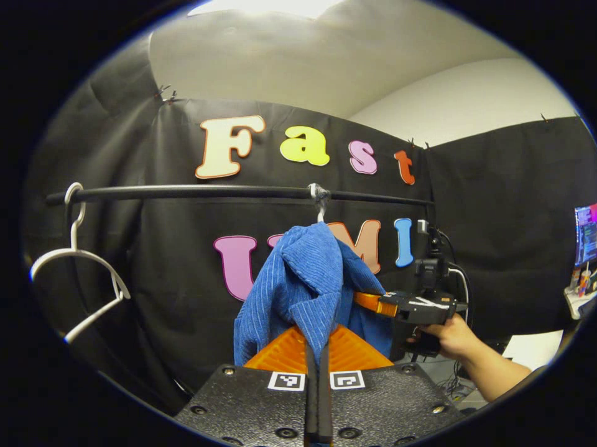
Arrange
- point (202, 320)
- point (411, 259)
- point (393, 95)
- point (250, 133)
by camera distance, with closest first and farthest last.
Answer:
point (202, 320) < point (250, 133) < point (411, 259) < point (393, 95)

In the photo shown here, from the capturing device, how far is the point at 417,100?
4.385ft

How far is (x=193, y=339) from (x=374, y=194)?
3.441 feet

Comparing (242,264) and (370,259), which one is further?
(370,259)

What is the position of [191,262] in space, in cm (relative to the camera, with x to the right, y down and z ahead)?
(-35.2, 14.2, 57.1)

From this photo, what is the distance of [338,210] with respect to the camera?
799 mm

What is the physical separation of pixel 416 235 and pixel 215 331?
1092mm

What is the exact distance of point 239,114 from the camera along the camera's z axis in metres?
0.696

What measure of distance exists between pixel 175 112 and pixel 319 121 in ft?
2.221

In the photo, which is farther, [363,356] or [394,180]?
[394,180]

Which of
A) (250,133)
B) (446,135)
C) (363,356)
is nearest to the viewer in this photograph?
(363,356)

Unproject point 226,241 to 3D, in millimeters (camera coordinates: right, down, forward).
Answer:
(-240, 67, 625)

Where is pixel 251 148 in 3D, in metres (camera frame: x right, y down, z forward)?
(-0.183, -0.322, 0.694)

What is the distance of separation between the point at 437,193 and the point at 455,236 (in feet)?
1.188

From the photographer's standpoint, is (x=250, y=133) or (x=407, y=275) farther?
(x=407, y=275)

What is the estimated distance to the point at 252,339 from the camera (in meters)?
0.115

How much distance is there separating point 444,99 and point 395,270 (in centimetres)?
179.6

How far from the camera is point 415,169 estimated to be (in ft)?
3.638

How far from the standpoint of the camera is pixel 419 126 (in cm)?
134.5

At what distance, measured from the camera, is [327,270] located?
0.496ft

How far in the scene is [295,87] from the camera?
1.497 m

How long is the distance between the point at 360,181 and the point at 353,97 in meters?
1.580

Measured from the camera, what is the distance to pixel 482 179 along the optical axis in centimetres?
74.2
